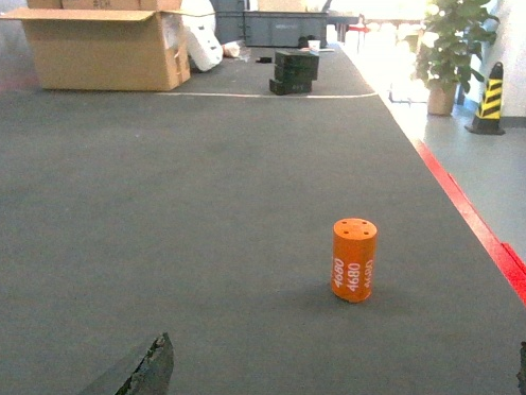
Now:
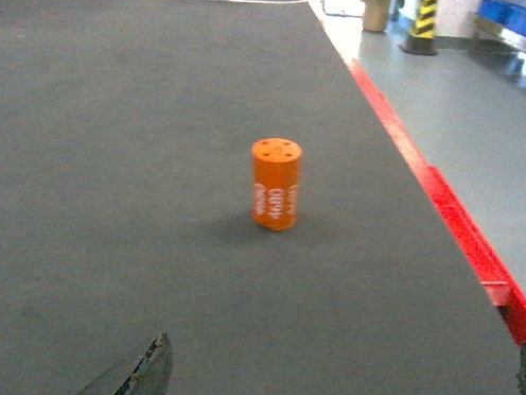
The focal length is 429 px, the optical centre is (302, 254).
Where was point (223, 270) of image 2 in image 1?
[304, 337]
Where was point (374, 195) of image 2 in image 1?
[447, 271]
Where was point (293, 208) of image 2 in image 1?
[369, 281]
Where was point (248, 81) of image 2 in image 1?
[325, 166]
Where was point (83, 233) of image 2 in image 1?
[182, 299]
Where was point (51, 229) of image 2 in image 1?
[156, 296]
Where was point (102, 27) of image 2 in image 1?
[200, 124]
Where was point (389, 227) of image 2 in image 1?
[463, 302]
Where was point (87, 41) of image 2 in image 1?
[188, 137]
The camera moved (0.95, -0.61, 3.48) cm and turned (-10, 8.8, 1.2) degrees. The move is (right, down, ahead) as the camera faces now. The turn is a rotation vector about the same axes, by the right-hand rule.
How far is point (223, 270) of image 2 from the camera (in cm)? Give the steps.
Match in image 1: (304, 337)
Lens distortion: small
Without the rotation = (304, 337) rotated by (10, -8.8, -1.2) degrees = (239, 262)
Parallax in x = 239 − 223 = 16 px
Pixels from centre = 239 − 302 = -63 px
Depth = (focal length × move right − pixels from centre × move ahead) ÷ parallax = (429 × 0.95 − (-63) × 3.48) ÷ 16 = (407.55 − (-219.24)) ÷ 16 = 626.79 ÷ 16 = 39.2 cm
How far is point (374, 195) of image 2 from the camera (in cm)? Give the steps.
Match in image 1: (447, 271)
Lens distortion: small
Without the rotation = (447, 271) rotated by (10, -8.8, -1.2) degrees = (377, 194)
Parallax in x = 377 − 374 = 3 px, too small to triangulate
Estimated depth ≈ 50.6 cm
